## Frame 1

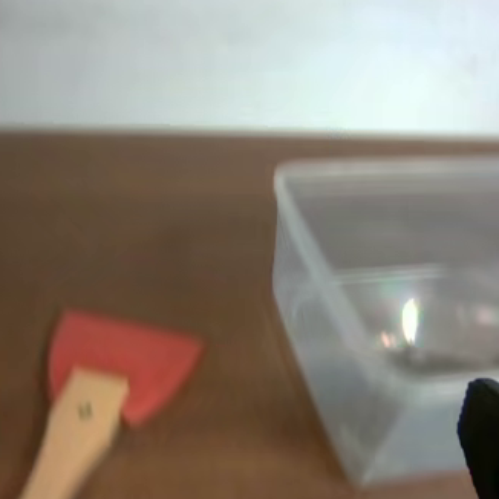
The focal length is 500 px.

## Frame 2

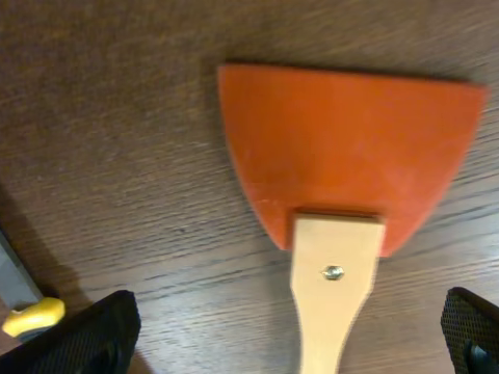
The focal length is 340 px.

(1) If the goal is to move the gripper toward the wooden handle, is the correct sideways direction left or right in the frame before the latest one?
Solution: Left.
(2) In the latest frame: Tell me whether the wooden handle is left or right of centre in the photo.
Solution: Right.
